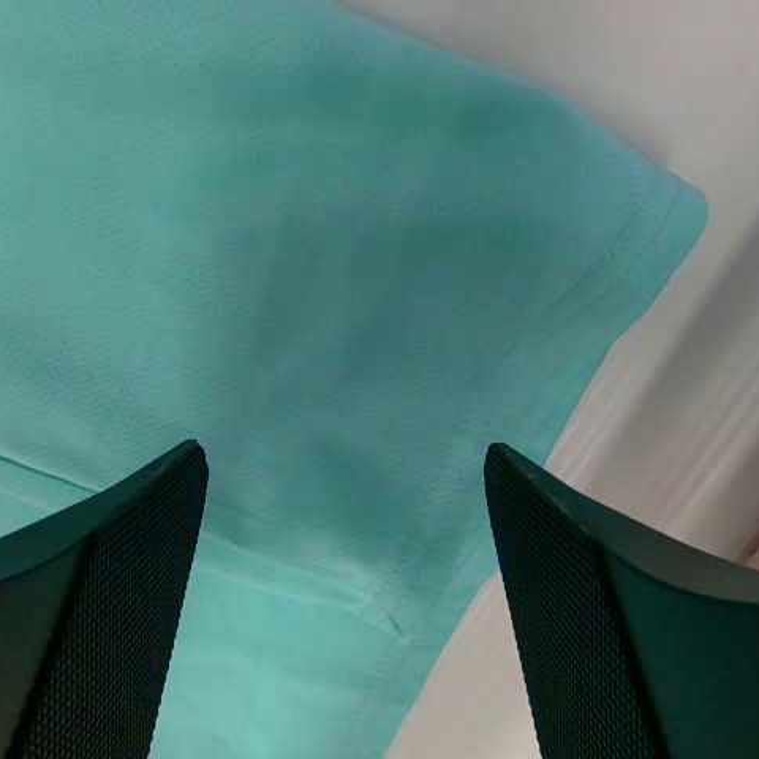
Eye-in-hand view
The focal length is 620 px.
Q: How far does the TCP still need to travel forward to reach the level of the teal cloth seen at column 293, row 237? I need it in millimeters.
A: 45 millimeters forward.
